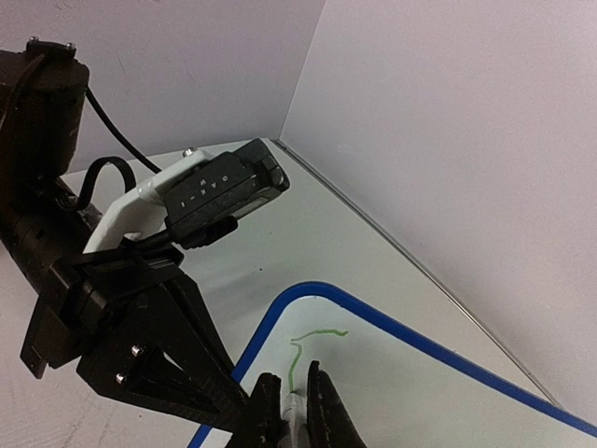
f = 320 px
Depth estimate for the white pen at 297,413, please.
I'd say 8 cm.
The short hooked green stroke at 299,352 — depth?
13 cm from the camera.
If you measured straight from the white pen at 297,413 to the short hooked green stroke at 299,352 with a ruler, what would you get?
Somewhere around 5 cm.
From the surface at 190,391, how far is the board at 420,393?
Looks like 11 cm.
